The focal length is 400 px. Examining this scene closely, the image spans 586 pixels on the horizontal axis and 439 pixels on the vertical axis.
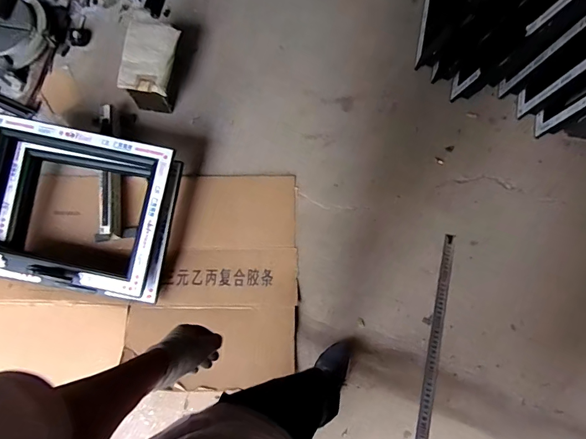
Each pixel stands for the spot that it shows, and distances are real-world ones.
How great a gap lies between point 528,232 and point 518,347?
1.452ft

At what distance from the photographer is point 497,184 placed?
155.8cm

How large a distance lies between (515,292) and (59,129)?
1687 millimetres

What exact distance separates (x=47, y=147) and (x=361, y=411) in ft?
4.829

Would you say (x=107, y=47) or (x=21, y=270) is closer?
(x=21, y=270)

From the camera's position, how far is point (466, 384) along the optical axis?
1.321 meters

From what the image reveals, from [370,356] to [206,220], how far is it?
80.4 centimetres

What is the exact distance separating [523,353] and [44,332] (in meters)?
1.751

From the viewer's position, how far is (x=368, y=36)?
5.957 feet

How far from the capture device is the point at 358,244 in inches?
59.55

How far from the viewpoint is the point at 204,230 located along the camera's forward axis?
5.095 ft

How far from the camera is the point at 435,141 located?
1.621m

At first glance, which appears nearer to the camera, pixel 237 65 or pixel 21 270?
pixel 21 270

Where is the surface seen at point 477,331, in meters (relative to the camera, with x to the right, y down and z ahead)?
(0.668, 0.406, 1.380)

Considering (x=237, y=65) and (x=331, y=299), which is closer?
(x=331, y=299)

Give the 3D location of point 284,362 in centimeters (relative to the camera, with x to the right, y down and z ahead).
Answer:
(-2.7, 49.6, 133.0)

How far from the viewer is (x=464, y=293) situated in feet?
4.632

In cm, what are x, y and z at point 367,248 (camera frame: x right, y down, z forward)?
(28.8, 11.5, 150.7)

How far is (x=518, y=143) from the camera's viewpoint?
5.258ft

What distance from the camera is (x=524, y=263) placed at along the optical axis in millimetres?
1483

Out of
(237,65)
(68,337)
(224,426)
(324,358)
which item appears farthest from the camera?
(237,65)

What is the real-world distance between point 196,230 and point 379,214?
70.8cm

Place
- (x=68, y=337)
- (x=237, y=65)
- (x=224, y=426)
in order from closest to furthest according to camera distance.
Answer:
(x=224, y=426) < (x=68, y=337) < (x=237, y=65)
